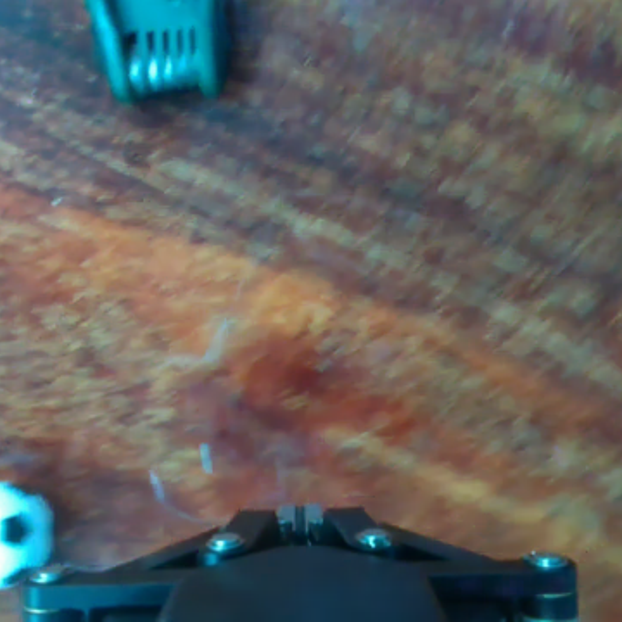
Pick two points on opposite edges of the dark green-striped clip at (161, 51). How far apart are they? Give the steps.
Physical size ≈ 4.2 cm
Opposite edges: (97, 51), (228, 51)
Size in the image = 228 − 97 = 131 px
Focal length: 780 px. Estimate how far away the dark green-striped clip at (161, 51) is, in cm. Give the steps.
Distance from the camera = focal length × physical size / size in the image = 780 × 4.2 / 131 = 25.0 cm
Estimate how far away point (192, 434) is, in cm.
28.2
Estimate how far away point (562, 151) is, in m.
0.272
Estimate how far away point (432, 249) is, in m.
0.276
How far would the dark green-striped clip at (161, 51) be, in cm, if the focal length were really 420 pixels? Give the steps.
Distance from the camera = focal length × physical size / size in the image = 420 × 4.2 / 131 = 13.5 cm
